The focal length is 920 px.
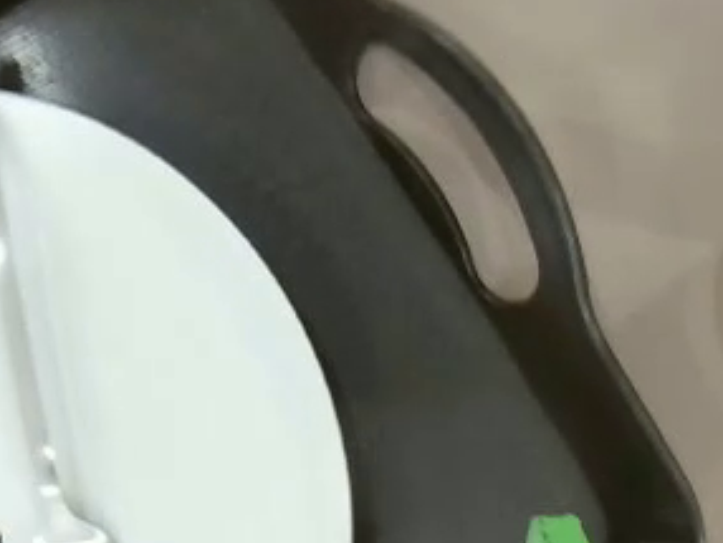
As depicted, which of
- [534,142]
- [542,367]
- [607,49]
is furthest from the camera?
[607,49]

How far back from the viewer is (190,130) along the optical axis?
0.275 metres

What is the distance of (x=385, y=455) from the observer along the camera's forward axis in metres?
0.265

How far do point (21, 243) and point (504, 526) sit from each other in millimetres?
164

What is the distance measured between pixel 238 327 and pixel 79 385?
0.049 meters

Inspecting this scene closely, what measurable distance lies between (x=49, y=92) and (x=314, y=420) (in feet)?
0.444

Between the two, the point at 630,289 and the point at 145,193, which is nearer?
the point at 145,193

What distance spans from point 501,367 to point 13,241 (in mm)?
147

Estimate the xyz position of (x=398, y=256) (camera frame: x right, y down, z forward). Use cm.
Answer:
(1.1, -0.4, 27.1)

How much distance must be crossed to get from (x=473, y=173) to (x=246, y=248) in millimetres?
76

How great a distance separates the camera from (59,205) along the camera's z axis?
25.2 centimetres

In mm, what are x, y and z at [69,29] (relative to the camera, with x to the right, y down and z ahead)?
(-94, -80, 281)

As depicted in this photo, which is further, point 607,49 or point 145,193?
point 607,49

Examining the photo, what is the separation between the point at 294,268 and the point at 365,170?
3.6 cm

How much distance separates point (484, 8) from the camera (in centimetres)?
28.7

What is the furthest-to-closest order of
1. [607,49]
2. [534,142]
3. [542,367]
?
[607,49] > [542,367] > [534,142]

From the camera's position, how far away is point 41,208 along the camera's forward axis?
0.826 feet

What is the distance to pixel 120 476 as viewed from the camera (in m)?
0.249

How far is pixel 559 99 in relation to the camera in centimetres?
28.4

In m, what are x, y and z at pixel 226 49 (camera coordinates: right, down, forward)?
(-0.041, -0.069, 0.278)

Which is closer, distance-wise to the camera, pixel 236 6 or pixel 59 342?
pixel 59 342

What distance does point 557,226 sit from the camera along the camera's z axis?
243 mm

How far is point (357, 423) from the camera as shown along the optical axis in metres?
0.266
